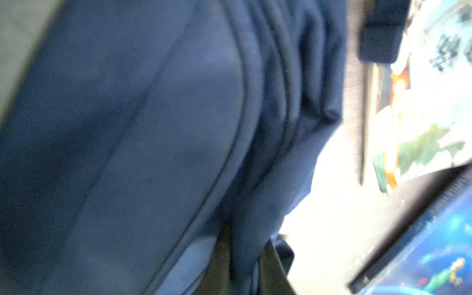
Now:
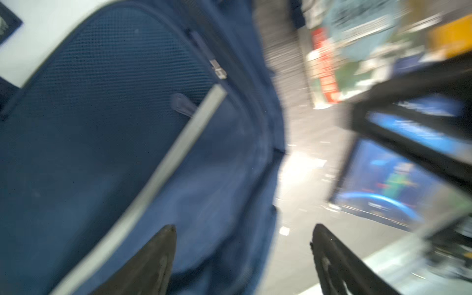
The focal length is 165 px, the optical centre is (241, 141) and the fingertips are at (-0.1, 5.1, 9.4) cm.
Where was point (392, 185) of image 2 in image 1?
[437, 280]
